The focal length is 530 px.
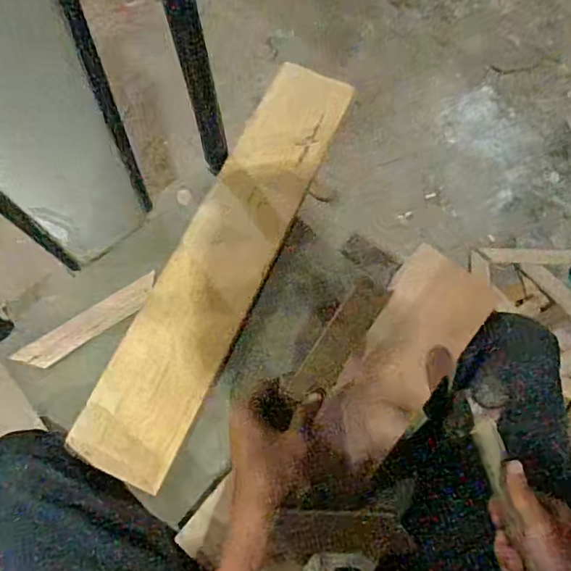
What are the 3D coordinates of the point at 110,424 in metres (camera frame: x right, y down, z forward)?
(-0.179, 0.143, 0.538)

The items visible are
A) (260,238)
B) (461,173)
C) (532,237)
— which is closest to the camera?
(260,238)

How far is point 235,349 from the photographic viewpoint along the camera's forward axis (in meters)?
0.583

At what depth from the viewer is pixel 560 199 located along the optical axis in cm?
116.0

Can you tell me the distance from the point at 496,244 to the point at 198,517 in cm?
84.5

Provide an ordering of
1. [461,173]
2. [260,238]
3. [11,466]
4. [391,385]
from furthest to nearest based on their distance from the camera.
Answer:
1. [461,173]
2. [260,238]
3. [391,385]
4. [11,466]

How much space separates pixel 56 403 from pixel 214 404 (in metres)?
0.171

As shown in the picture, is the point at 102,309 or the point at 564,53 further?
the point at 564,53

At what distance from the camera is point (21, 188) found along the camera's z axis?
49.8cm

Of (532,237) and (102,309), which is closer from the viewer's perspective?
(102,309)

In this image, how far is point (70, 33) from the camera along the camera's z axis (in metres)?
0.448

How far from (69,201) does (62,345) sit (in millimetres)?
162

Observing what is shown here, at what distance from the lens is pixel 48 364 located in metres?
0.572

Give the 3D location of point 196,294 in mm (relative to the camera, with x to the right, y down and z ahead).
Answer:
(-100, 10, 589)

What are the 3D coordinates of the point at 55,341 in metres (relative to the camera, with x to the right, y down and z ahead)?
(-0.256, 0.062, 0.583)

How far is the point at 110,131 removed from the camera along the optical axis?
53.0 cm

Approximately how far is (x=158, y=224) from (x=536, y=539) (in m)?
0.512

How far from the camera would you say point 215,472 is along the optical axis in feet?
1.779

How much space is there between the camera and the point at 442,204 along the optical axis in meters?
1.123

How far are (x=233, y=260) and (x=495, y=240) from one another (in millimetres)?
698

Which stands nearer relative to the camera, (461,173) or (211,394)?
(211,394)

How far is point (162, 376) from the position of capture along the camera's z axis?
558mm

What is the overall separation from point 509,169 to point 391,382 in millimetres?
840
